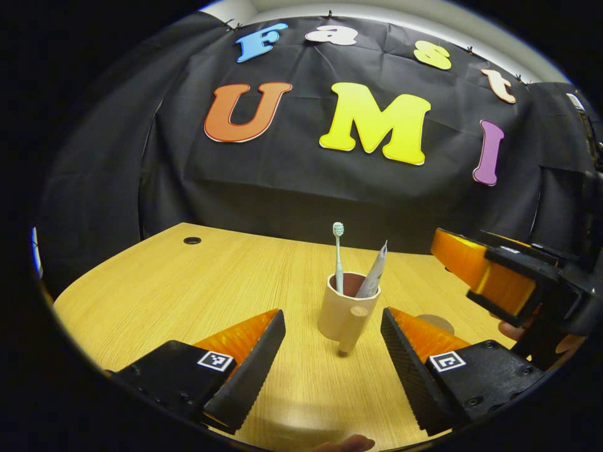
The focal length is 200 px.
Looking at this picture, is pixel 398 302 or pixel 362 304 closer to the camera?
pixel 362 304

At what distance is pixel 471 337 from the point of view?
0.20 metres

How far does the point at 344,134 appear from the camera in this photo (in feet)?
1.80

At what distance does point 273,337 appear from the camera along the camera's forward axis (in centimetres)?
11.3

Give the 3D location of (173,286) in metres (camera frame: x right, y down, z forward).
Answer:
(-0.243, 0.121, 0.301)

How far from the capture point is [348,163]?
1.864ft

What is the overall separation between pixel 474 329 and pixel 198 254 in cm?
62.9

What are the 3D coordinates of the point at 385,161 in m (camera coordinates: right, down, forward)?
(0.252, -0.233, 0.553)

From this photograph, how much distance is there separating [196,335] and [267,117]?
664 mm

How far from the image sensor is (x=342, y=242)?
628 millimetres

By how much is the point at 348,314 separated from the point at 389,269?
0.33m

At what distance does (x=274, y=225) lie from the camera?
2.082ft

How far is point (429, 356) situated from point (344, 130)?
2.096 ft

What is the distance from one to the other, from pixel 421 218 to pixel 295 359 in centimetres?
60.8

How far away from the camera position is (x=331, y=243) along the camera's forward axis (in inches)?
25.08

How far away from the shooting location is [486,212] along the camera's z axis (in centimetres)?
53.3

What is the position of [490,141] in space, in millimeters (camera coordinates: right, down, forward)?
(690, -386, 435)

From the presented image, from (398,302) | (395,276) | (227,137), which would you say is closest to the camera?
(398,302)

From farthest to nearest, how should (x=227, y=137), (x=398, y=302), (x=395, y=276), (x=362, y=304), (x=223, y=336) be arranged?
(x=227, y=137) > (x=395, y=276) > (x=398, y=302) > (x=362, y=304) > (x=223, y=336)

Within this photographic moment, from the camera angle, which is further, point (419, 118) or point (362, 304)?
point (419, 118)

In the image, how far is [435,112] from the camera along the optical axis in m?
0.48

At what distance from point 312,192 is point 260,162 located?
0.20 meters
